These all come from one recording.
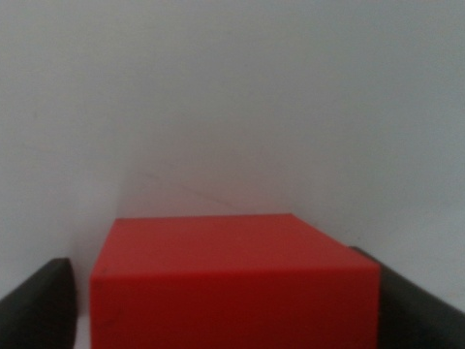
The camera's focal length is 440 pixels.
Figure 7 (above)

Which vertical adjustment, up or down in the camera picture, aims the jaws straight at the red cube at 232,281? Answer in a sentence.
Going by the hand-eye camera, the hand must shift toward the red cube at 232,281 up.
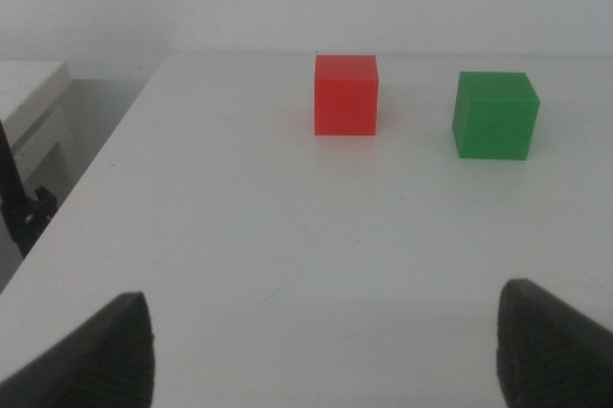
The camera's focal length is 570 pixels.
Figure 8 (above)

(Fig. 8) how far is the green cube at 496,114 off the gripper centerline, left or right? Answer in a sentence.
Seen from the wrist camera, the green cube at 496,114 is offset from the fingertips by 0.131 meters to the right.
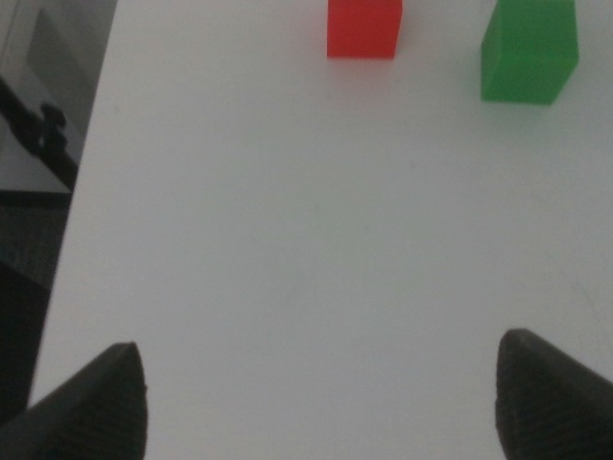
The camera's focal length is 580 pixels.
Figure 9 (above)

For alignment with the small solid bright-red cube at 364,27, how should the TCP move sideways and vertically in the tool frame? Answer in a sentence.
Along its own axes, the gripper should go toward the small solid bright-red cube at 364,27 by 0.037 meters to the right and 0.052 meters up.
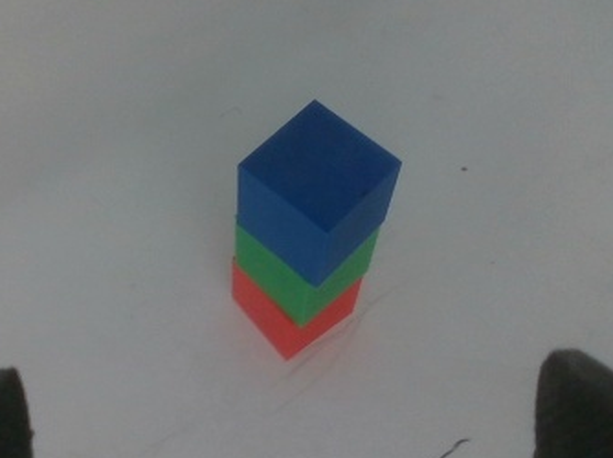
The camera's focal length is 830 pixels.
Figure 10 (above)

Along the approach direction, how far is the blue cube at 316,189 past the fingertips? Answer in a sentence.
Along the gripper's pointing direction, the blue cube at 316,189 lies ahead of the fingertips by 0.222 meters.
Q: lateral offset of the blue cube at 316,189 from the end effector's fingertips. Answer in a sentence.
Taken left-right from the claw, the blue cube at 316,189 is located 0.018 meters to the right.
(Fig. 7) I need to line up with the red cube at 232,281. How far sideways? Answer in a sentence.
The sideways correction needed to align the end effector with the red cube at 232,281 is 0.002 meters to the right.
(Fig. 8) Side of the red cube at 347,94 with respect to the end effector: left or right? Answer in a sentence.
For alignment with the red cube at 347,94, the direction of travel is right.
